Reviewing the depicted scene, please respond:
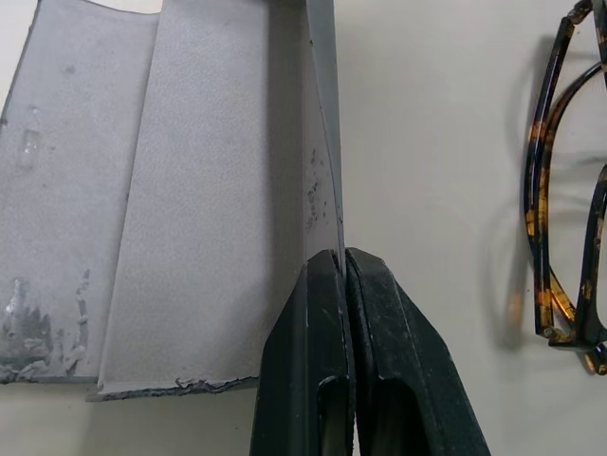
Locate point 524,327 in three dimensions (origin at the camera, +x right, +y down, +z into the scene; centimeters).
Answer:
(6.7, 3.0, 11.1)

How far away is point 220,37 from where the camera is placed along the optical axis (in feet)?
0.46

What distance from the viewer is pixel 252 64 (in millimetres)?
137

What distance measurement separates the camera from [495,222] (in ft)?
0.40

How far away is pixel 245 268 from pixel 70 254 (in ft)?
0.16

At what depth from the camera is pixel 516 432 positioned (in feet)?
0.34

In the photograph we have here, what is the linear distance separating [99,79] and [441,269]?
133 mm

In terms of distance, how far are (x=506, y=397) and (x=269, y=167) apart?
3.87 inches

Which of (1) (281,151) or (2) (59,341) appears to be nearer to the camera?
(2) (59,341)

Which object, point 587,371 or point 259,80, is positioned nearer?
point 587,371

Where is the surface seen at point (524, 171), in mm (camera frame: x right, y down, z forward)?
(76, -20, 127)

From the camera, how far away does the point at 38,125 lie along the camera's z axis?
0.388 feet

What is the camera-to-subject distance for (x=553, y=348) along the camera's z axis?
0.356 ft

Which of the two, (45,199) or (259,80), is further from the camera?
(259,80)

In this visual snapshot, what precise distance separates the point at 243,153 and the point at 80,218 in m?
0.05

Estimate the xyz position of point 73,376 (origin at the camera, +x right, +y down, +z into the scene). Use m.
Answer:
(-0.059, 0.038, 0.095)

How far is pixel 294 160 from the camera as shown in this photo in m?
0.12

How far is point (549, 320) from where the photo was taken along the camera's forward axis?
10.9 centimetres

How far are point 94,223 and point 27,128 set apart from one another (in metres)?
0.04

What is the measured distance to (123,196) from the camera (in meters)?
0.11

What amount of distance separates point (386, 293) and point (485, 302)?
0.187ft
